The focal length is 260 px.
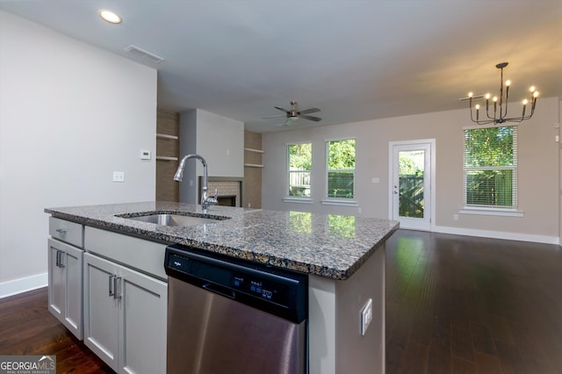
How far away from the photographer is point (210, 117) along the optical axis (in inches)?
229

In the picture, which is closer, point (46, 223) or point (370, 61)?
point (46, 223)

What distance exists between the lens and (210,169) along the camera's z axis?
576 cm

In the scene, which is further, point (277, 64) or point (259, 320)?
point (277, 64)

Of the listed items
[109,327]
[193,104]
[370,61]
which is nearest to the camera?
[109,327]

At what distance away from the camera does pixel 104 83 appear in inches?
120

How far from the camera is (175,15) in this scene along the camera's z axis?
238 centimetres

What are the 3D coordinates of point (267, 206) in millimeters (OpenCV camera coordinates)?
(-417, 605, 7980)

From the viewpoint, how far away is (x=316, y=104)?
16.5 feet

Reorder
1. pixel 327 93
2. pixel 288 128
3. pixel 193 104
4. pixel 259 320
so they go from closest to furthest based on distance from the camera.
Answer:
pixel 259 320 → pixel 327 93 → pixel 193 104 → pixel 288 128

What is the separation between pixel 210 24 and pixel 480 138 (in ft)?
17.5

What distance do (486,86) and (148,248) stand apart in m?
4.97

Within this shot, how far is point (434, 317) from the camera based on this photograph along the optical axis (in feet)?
6.93

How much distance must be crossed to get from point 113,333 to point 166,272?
0.61m

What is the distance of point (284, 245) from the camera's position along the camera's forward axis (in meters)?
0.85

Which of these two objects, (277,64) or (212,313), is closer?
(212,313)

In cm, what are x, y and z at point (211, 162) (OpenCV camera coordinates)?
(-155, -54, 580)

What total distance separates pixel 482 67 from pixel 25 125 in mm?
5149

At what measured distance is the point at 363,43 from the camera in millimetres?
2822

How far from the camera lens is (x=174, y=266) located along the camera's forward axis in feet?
3.17

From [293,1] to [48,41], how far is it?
249 centimetres

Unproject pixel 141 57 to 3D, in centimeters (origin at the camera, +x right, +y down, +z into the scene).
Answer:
(-169, -157, 316)

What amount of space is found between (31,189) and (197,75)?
236cm
